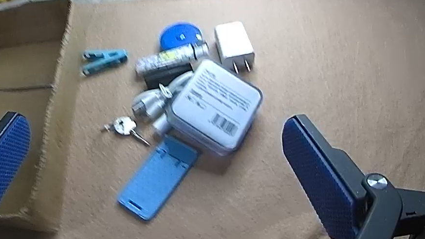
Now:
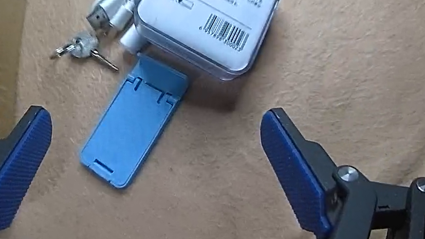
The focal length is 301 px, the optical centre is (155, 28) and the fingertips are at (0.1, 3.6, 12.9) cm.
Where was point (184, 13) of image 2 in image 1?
[200, 112]
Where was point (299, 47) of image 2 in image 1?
[270, 137]
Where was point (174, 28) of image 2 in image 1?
[193, 120]
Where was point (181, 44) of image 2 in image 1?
[197, 130]
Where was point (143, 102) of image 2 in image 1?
[166, 166]
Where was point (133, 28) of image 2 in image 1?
[163, 118]
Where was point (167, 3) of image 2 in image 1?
[190, 104]
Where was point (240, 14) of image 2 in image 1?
[234, 114]
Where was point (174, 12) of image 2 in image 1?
[194, 110]
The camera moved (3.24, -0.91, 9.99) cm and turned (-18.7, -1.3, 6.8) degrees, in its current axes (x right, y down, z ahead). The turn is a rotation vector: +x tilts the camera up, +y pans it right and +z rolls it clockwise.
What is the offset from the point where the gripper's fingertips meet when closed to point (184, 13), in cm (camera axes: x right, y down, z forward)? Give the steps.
Match in image 1: (200, 112)
Lens distortion: too large to triangulate
Depth by eye: about 15.6 cm
Right of the camera = (x - centre x) * depth / focal length = (184 - 155) * 15.6 / 301 = 1.5 cm
Down from the camera = (y - centre y) * depth / focal length = (13 - 28) * 15.6 / 301 = -0.8 cm
Offset = (right, down, depth) - fingertips = (1.5, -0.8, 15.6) - (0.1, 3.6, 12.9) = (1.4, -4.4, 2.7) cm
Between the fingers? no
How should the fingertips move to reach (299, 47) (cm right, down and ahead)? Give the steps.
Match in image 1: (270, 137)
Lens distortion: too large to triangulate
Depth by eye: about 16.8 cm
Right of the camera: about 8.8 cm
Down from the camera: about 1.2 cm
Offset = (right, down, depth) - fingertips = (8.8, 1.2, 16.8) - (0.1, 3.6, 12.9) = (8.7, -2.4, 3.9) cm
Between the fingers? no
